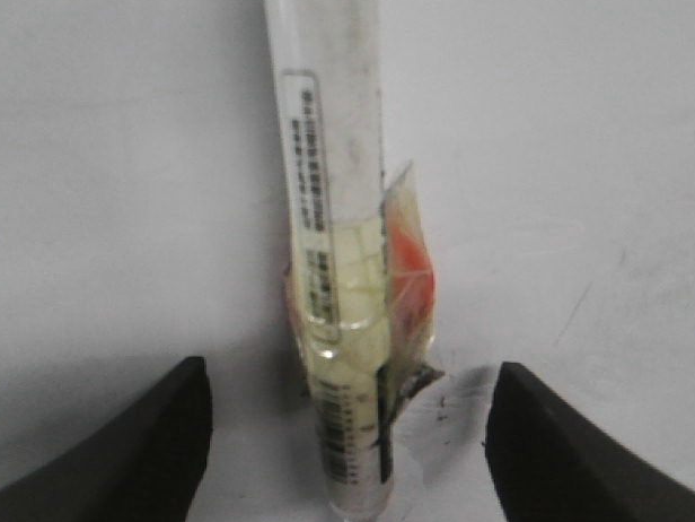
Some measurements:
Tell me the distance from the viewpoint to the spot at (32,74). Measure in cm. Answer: 9.2 cm.
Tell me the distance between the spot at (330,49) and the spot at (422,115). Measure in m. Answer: 0.034 m.
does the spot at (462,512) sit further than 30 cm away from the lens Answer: No.
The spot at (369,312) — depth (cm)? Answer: 8.9 cm.
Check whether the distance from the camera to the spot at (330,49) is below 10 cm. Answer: Yes.
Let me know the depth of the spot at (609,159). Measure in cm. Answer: 11.2 cm.
